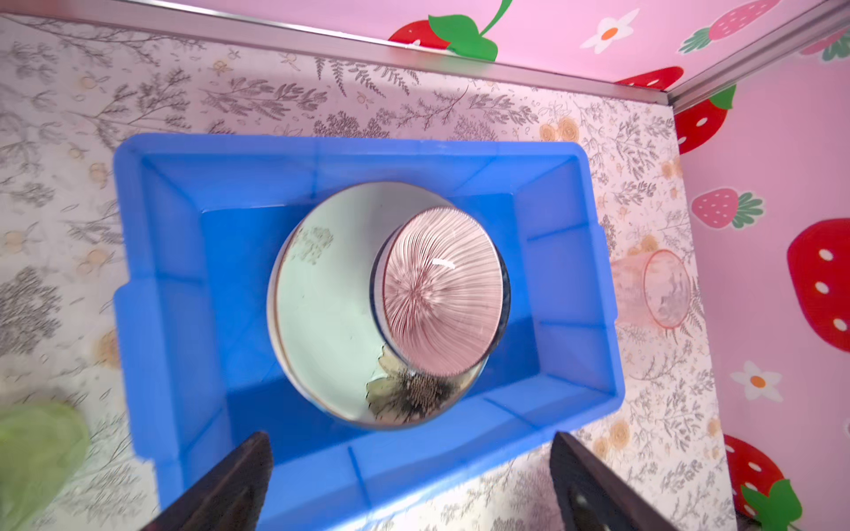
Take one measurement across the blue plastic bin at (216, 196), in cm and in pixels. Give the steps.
Physical span ≈ 37.5 cm
Opposite edges: (118, 332), (614, 332)
Apparent span = 614 − 118 = 496 px
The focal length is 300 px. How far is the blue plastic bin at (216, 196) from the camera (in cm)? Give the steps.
Distance = focal length × physical span ÷ apparent span = 300 × 37.5 ÷ 496 = 22.7 cm
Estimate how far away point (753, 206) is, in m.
0.49
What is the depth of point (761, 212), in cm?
48.1
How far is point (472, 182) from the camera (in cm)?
31.1
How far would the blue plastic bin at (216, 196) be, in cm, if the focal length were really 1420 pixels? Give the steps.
Distance = focal length × physical span ÷ apparent span = 1420 × 37.5 ÷ 496 = 107.4 cm
